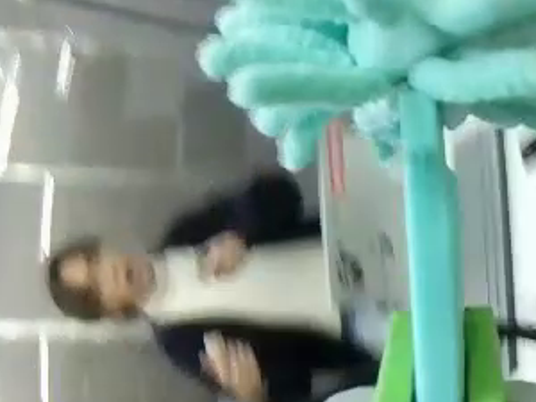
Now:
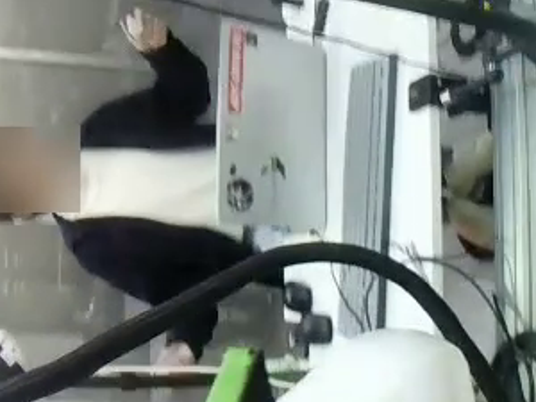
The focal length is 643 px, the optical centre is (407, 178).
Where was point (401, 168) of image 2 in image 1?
[523, 230]
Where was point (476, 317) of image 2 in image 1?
out of view
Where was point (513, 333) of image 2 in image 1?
out of view
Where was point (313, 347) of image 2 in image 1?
out of view
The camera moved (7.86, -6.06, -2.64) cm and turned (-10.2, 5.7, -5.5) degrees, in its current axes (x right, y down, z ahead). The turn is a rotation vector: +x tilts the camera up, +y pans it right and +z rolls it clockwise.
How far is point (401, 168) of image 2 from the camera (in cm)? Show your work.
In image 1: (523, 230)
Lens distortion: small
Without the rotation = (523, 230) rotated by (10.2, -5.7, 5.5) degrees = (458, 123)
Shift in x = 458 - 401 = 57 px
Pixels from centre = 458 - 407 = 51 px
Depth = (focal length · move right - pixels from centre · move ahead) / shift = (643 · 7.86 - 51 · (-2.64)) / 57 = (5053.98 - (-134.64)) / 57 = 5188.62 / 57 = 91.0 cm
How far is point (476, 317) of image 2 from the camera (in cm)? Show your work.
In image 1: out of view, so can't triangulate
Depth by eye ≈ 85.1 cm
